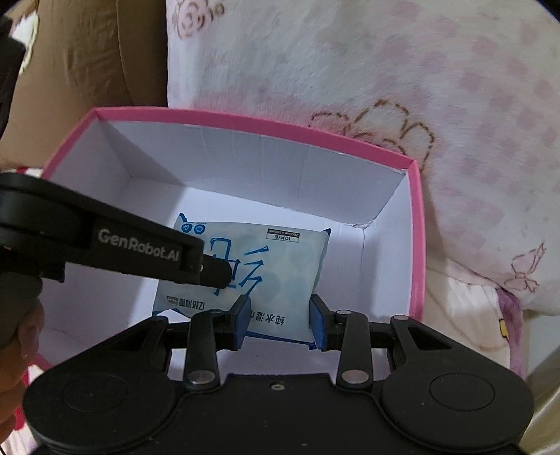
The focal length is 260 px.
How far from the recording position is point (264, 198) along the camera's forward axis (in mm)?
248

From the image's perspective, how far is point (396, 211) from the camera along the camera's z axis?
7.21 inches

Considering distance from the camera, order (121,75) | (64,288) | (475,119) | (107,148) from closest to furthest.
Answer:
(475,119), (121,75), (64,288), (107,148)

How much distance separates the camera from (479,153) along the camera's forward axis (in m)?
0.14

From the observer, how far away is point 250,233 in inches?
6.20

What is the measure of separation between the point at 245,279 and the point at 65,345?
0.652ft

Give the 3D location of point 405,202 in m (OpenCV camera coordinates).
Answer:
(0.090, -0.028, 0.166)

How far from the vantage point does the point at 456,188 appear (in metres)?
0.17

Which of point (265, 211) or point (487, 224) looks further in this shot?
point (265, 211)

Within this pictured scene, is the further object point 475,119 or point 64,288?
point 64,288

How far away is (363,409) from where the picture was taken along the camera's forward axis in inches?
1.82

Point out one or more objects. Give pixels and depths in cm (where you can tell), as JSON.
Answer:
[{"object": "brown pillow", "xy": [87, 52]}, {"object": "box", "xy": [244, 117], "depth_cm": 16.7}]

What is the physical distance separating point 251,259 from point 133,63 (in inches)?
8.29

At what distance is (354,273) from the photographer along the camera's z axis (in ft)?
0.73

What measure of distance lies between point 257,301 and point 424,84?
6.69 inches

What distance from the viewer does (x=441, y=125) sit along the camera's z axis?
0.14 meters

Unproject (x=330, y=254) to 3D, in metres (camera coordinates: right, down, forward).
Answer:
(0.048, 0.011, 0.232)

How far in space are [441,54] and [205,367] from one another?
0.19 m
